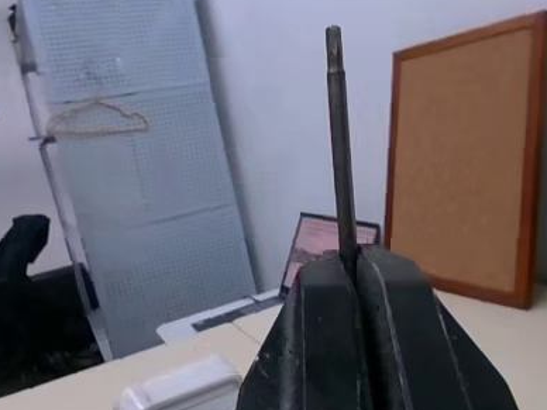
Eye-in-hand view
Query: is the point at [522, 62] further away than 40 cm from cam
Write 1 for yes and 0 for no.
Result: 1
Query: How far into the scene is the point at [492, 389], counting from the camera?
Result: Approx. 6.3 cm.
Query: How far is the point at [399, 134] located from the point at [522, 62]?
Result: Approx. 25.0 cm.
Query: If I'm looking through this camera, how far away is the point at [478, 244]?
Result: Approx. 76.0 cm.
Query: depth from camera for the point at [399, 134]
Result: Approx. 93.5 cm.
Query: The point at [492, 389] to the point at [485, 88], how far?
Result: Approx. 78.5 cm.
Query: What's the distance from my viewpoint to the point at [357, 257]?
Result: Approx. 9.2 cm.
